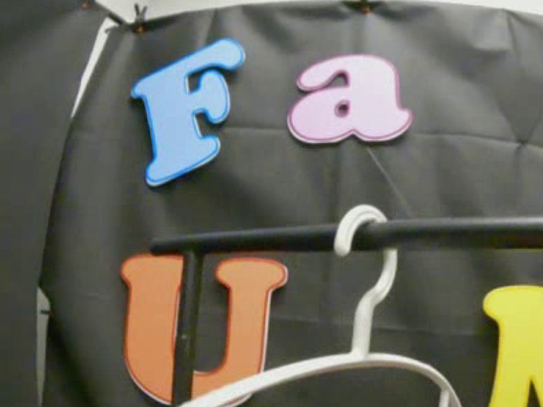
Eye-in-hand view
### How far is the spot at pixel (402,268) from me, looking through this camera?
Depth: 60.5 cm.

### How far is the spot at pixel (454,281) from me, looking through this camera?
Depth: 58.2 cm.

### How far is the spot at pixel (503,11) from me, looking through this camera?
Depth: 75.7 cm.

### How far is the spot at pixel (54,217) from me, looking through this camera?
Depth: 79.1 cm.

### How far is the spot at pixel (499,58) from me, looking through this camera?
Depth: 72.0 cm.

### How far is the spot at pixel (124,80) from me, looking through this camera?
Depth: 89.3 cm.

